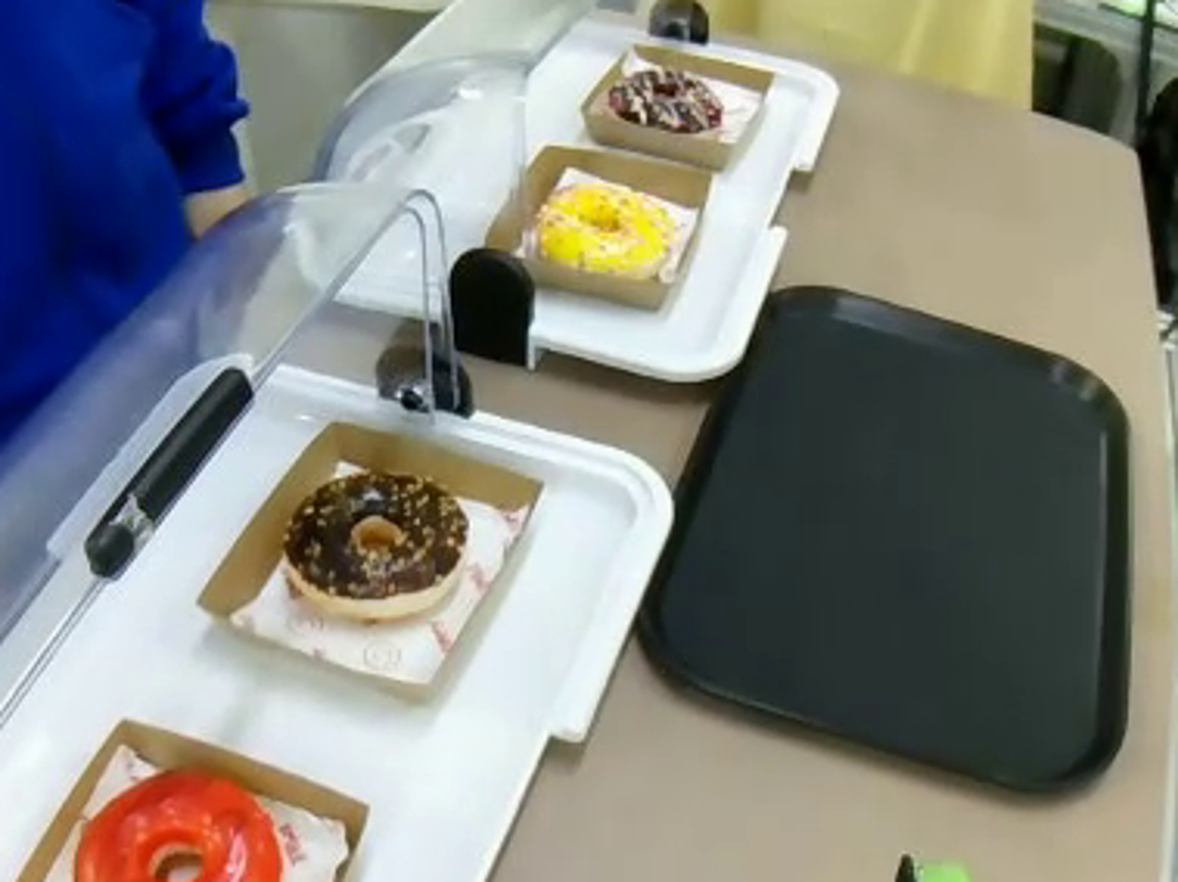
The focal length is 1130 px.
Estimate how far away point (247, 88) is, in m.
1.300
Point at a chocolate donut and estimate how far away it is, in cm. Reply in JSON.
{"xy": [374, 545], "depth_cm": 57.0}
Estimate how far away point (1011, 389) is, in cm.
68.6
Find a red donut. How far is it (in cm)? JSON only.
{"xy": [175, 861], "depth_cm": 45.8}
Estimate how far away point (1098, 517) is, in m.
0.621
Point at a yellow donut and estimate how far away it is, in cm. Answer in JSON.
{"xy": [598, 231], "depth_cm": 73.6}
